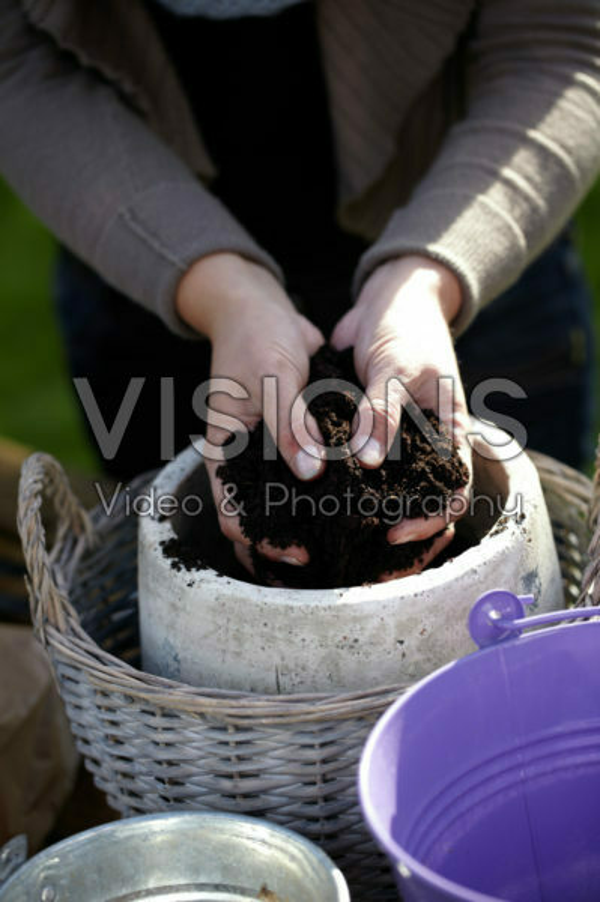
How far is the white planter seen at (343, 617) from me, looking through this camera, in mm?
942 millimetres
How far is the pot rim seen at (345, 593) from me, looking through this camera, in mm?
952 millimetres
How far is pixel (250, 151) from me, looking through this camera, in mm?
1411 millimetres
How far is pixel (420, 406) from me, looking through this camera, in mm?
1081 millimetres
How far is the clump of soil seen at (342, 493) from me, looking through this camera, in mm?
1018 millimetres
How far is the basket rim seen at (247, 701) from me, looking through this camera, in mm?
922 millimetres
